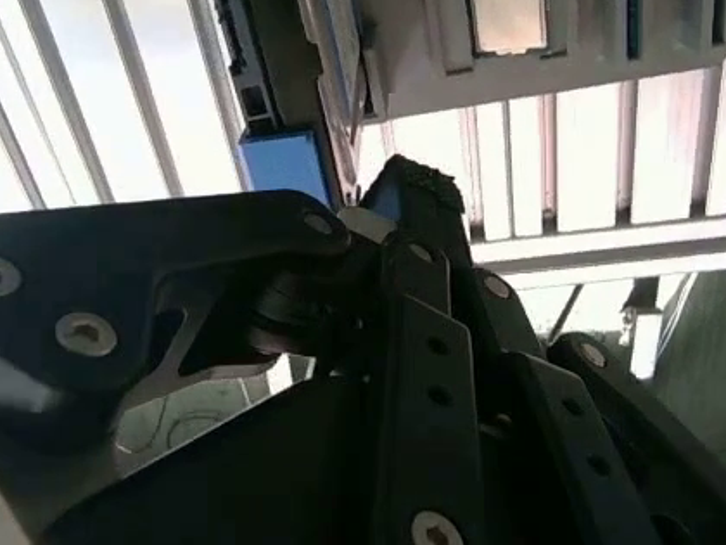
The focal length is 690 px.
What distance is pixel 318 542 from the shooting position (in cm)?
6.8

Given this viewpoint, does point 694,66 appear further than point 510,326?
Yes

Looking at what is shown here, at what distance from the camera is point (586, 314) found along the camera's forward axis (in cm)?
143.6

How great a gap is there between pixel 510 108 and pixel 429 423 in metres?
0.287

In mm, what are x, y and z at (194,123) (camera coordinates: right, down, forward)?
(-87, -77, 351)

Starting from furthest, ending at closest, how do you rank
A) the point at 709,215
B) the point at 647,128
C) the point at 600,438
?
the point at 709,215, the point at 647,128, the point at 600,438

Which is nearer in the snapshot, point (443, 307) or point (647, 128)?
point (443, 307)

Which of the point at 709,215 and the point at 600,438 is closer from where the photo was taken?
the point at 600,438

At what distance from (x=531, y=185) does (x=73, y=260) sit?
0.312 meters

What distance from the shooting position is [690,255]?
0.383 m

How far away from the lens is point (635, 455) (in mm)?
106

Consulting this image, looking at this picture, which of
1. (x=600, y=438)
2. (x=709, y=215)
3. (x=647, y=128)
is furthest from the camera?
(x=709, y=215)

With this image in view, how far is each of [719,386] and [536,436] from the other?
1673 mm

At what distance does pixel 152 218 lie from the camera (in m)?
0.094

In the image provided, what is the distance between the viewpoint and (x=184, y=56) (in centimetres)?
33.2

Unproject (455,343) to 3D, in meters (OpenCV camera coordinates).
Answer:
(0.013, 0.010, 0.097)

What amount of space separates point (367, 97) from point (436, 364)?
22.5cm

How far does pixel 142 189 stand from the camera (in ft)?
1.232

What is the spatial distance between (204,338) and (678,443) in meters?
0.074

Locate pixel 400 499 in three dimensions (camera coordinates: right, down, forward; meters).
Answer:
(0.004, 0.022, 0.067)

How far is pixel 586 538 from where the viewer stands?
74 millimetres

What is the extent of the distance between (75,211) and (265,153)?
0.101 m

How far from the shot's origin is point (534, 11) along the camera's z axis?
0.961 ft
